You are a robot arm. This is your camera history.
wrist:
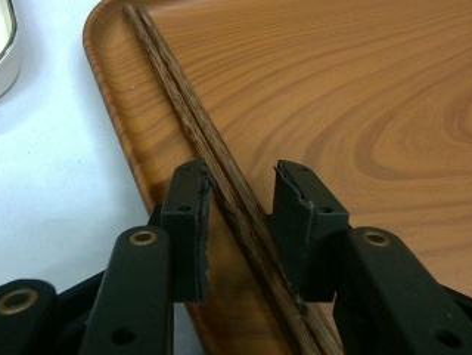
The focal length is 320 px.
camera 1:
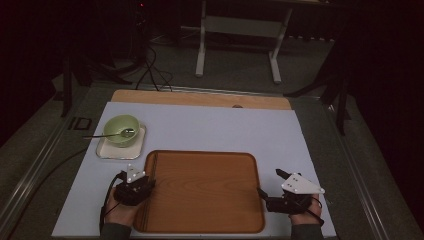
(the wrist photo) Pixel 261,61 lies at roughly 14.6cm from the camera.
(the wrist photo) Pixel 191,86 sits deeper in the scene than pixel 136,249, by 7.0cm.
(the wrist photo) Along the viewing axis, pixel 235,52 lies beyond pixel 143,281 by 9.1cm.
